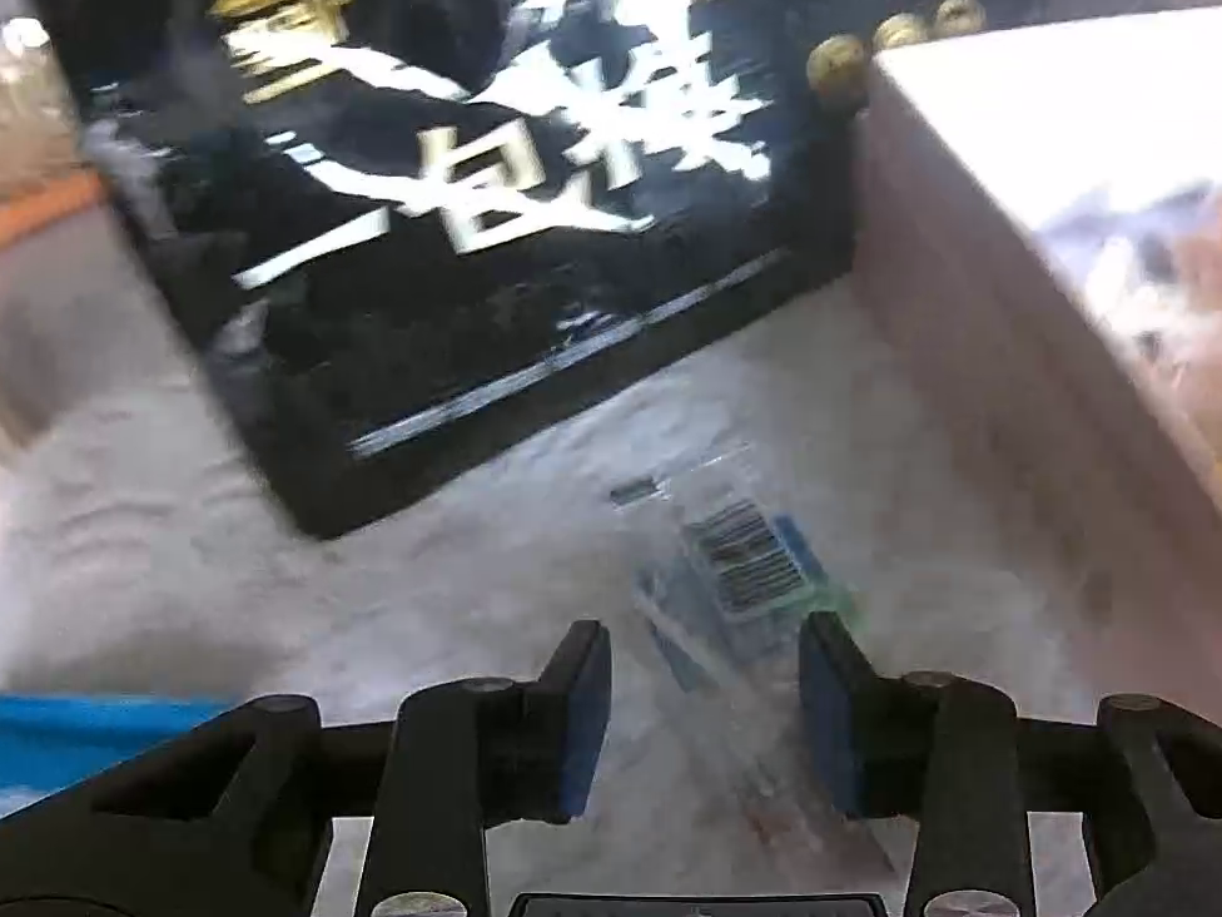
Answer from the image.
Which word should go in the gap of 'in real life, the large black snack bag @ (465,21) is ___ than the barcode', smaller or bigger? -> bigger
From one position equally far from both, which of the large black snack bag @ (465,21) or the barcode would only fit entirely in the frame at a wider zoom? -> the large black snack bag
